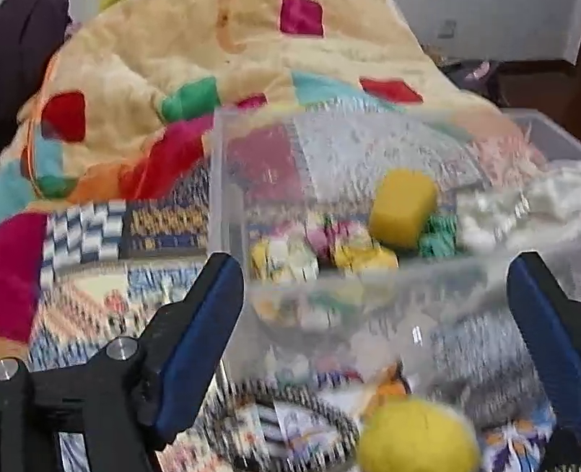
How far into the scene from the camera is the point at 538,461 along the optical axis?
16.6cm

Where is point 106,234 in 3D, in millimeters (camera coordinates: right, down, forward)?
(-130, 4, 296)

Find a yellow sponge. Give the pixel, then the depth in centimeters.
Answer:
(403,206), 27.0 centimeters

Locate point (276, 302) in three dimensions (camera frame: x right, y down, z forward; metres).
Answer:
(-0.006, 0.025, 0.167)

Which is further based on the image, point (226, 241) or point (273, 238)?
point (273, 238)

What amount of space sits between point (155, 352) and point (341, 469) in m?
0.130

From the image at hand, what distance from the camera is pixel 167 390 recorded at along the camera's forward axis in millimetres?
77

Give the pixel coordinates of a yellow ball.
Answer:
[418,455]

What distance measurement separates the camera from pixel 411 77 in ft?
2.319

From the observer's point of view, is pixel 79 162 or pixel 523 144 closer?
pixel 523 144

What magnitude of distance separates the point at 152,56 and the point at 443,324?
67.7cm

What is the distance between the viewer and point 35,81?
667 mm

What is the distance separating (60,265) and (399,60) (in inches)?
26.81

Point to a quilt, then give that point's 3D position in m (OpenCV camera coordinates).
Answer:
(247, 55), at (-0.076, -0.281, 0.662)

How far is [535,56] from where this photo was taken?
6.290 ft

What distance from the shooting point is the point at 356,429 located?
188 millimetres

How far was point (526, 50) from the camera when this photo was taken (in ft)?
6.176

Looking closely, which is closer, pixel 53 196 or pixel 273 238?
pixel 273 238

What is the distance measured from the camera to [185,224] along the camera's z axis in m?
0.309

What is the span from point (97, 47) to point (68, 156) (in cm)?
23.6

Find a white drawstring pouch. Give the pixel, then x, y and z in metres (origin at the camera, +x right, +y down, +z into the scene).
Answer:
(528, 206), at (0.125, -0.012, 0.211)
